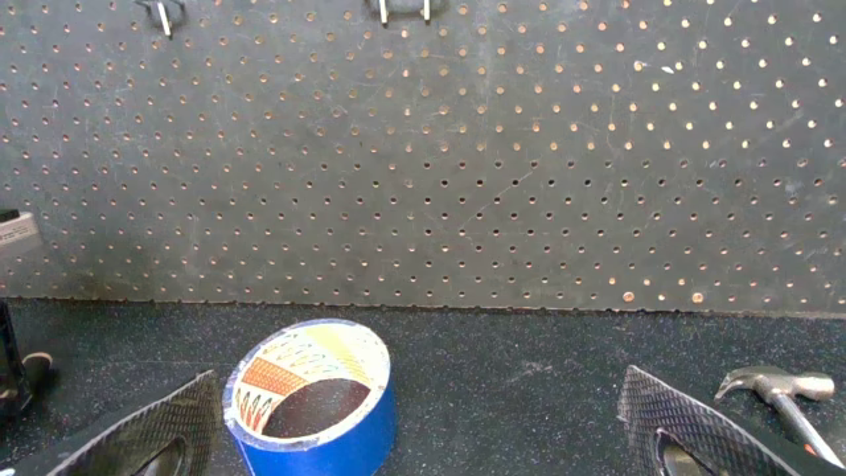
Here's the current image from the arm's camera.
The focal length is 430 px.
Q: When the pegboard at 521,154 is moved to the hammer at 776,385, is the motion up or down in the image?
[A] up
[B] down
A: B
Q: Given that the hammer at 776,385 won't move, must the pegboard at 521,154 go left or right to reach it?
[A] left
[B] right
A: B
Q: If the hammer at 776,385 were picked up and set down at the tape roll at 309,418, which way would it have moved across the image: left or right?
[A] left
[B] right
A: A
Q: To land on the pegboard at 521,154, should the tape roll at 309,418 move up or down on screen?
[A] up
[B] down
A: A
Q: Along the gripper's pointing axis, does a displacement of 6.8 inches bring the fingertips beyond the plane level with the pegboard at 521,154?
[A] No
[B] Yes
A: A
